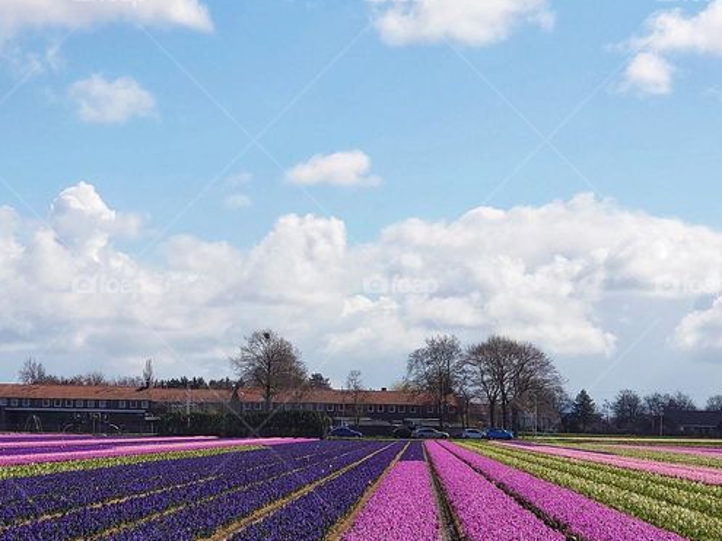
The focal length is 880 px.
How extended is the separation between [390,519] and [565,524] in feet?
11.8

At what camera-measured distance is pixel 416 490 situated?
26.3m

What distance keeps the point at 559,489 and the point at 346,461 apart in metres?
18.9

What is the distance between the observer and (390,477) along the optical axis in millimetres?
32382

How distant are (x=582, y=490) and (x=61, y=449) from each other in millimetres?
31831

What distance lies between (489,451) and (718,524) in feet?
143

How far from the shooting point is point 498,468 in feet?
120

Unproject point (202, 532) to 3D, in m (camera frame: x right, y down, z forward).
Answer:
(-3.10, 5.13, 16.70)

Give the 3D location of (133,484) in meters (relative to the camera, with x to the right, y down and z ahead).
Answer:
(-6.77, 6.42, 25.68)

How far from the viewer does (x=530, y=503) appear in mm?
22517

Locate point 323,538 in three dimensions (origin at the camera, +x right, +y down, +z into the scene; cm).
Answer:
(-75, 530, 1684)

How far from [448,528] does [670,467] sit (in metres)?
21.5

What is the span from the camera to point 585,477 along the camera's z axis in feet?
102

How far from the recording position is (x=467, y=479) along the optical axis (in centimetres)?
3098

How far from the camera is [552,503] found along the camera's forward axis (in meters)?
20.8

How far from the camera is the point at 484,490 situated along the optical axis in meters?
25.3

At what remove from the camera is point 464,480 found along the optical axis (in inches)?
1191
